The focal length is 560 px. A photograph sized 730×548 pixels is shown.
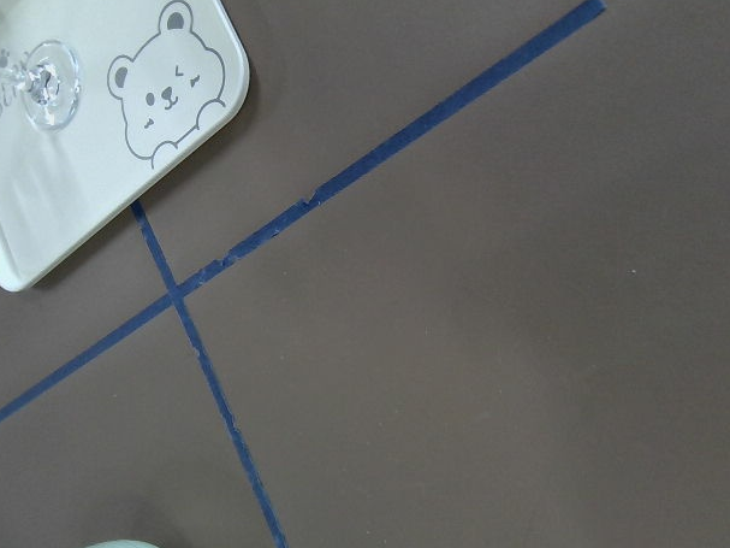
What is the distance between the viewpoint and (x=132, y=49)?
16.09 inches

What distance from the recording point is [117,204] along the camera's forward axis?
41.4 cm

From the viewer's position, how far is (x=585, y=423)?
11.37 inches

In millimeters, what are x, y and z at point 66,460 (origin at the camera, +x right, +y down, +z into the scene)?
(-255, 160, 476)

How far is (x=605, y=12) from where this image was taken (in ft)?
0.893

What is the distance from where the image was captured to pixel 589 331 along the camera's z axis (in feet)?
0.934

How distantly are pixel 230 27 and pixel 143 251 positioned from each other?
0.568 feet

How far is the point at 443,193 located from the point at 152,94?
0.232 meters

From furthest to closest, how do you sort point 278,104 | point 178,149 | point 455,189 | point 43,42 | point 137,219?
point 43,42 > point 137,219 > point 178,149 > point 278,104 > point 455,189

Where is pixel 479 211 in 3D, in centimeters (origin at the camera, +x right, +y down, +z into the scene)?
(6.3, -3.4, 30.6)

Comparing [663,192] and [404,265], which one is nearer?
[663,192]

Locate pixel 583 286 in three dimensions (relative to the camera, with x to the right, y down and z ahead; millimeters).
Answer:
(112, 6, 285)

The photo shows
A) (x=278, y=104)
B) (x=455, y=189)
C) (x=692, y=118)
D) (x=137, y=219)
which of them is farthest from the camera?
(x=137, y=219)

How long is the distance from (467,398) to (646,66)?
0.193 metres

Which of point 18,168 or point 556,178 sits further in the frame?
point 18,168

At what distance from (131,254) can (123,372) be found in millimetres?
94

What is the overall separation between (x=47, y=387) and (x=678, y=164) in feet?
1.648

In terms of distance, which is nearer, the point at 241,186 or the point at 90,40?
the point at 241,186

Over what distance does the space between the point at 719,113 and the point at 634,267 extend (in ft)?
0.260

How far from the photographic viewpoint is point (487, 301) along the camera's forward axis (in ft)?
1.007

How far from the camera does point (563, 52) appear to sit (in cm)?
28.2

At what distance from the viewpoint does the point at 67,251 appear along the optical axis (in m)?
0.441

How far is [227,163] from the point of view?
379mm
